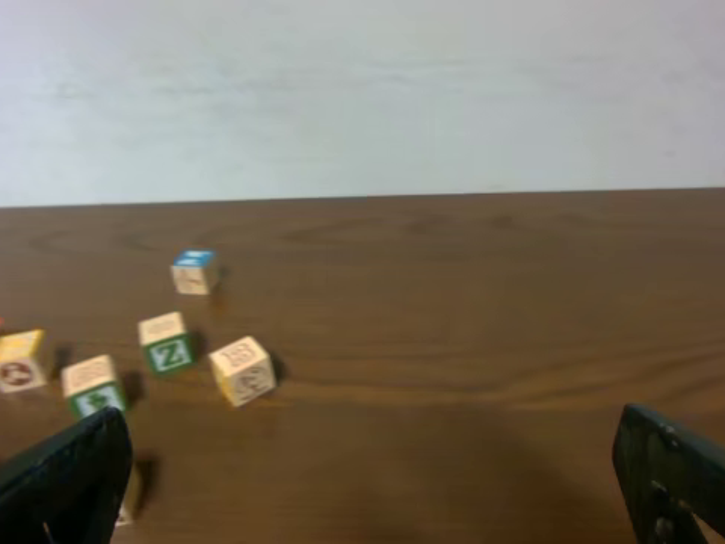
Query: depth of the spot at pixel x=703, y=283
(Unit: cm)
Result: 41.7 centimeters or so.
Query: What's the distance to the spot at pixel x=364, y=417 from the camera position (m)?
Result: 0.314 meters, roughly.
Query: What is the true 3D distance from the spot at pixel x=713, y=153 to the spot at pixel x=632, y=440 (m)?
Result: Close to 0.587 meters.
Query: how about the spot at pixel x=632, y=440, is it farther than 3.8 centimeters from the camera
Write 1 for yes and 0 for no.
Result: 1
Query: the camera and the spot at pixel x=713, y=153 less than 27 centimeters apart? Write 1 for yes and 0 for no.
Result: 0
